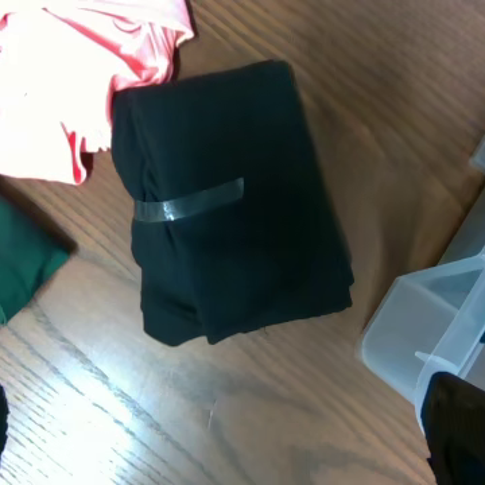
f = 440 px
The approach-axis offset between the TCP and the dark cloth at [245, 263] is 0.167 metres.
The lateral move that lines the hand up with the coral-pink cloth at [81, 49] is 0.079 metres to the left.
Laterally, the dark cloth at [245, 263] lies away from the gripper tips by 0.025 metres to the right.
